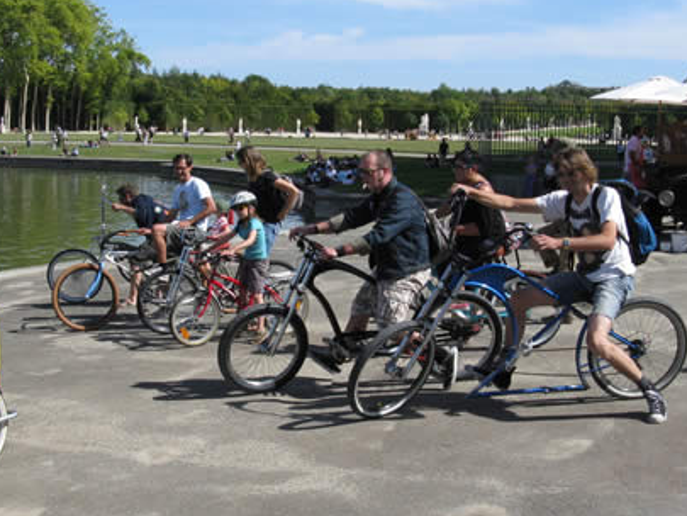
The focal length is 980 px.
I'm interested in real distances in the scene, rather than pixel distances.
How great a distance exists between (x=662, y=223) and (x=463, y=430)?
1292 cm

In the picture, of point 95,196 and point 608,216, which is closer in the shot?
point 608,216

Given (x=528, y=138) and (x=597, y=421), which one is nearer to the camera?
(x=597, y=421)

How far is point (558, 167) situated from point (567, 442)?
5.85 ft

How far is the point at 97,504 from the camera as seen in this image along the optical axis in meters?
5.13

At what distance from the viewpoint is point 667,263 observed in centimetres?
1443

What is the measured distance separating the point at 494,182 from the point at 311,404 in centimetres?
2262

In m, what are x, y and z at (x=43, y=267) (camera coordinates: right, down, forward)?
(-4.22, 0.13, 13.77)

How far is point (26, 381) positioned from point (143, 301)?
6.09 feet

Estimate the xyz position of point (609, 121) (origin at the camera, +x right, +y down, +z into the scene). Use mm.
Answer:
(12452, -6381, 46286)

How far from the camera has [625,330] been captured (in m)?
6.90

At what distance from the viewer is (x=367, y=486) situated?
5.41 m

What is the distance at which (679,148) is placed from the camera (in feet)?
57.4

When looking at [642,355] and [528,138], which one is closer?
[642,355]

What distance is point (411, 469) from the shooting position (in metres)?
5.69

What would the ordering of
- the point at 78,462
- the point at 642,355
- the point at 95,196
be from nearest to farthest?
1. the point at 78,462
2. the point at 642,355
3. the point at 95,196

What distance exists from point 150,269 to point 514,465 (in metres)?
4.96

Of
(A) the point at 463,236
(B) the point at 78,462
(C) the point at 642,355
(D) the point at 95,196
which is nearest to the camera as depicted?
(B) the point at 78,462

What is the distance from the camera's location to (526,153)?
35.8 metres

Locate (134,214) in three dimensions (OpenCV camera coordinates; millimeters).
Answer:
(-2225, -461, 10464)

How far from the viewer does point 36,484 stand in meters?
5.43

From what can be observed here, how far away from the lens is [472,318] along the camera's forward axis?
22.5ft

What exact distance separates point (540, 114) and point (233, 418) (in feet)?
93.0
